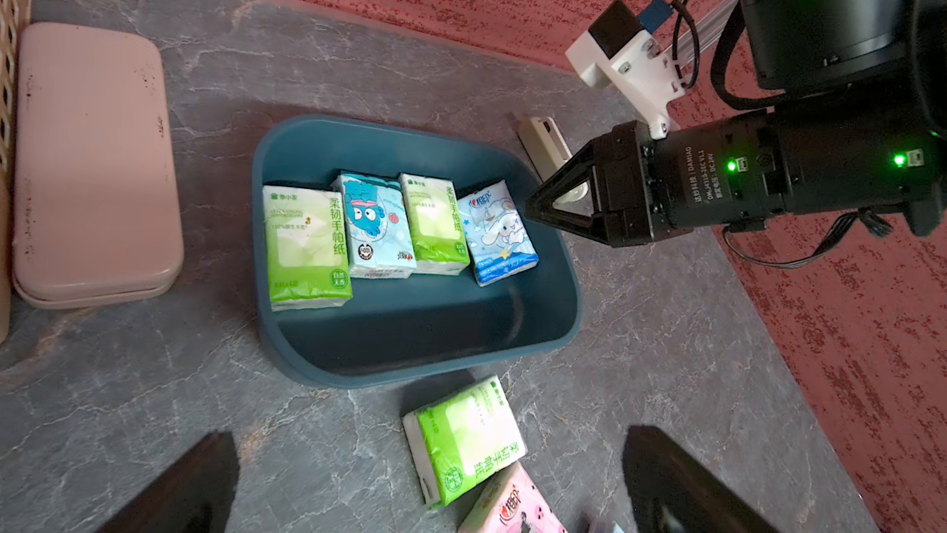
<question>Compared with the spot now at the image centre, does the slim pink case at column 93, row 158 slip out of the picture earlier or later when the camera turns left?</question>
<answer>Later.</answer>
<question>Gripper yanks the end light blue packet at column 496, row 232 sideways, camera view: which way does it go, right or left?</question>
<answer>Left.</answer>
